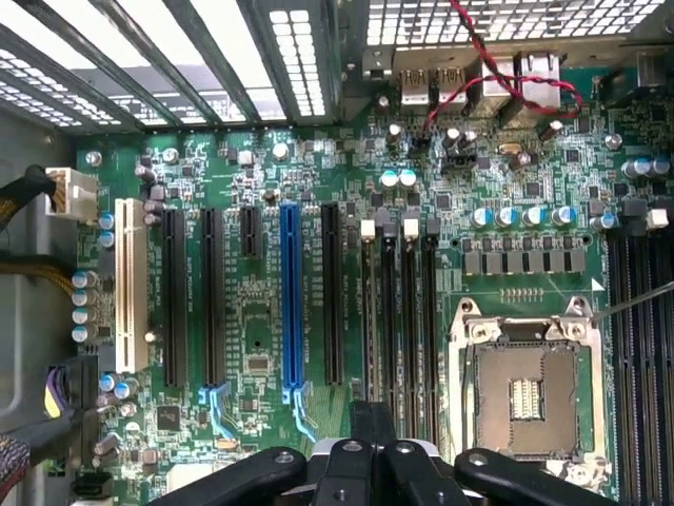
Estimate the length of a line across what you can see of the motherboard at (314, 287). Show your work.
True size ≈ 27.6 cm
Endpoints: (76, 292), (619, 282)
Size in pixels = √((619 - 76)² + (292 - 282)²) = 543 px
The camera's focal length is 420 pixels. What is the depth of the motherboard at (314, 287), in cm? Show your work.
Distance from the camera = focal length · true size / size in pixels = 420 · 27.6 / 543 = 21.3 cm
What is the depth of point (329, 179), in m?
0.217
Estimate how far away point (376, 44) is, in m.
0.179
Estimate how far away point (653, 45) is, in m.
0.183
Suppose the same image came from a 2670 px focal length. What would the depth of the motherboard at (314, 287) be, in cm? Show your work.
Distance from the camera = focal length · true size / size in pixels = 2670 · 27.6 / 543 = 135.7 cm
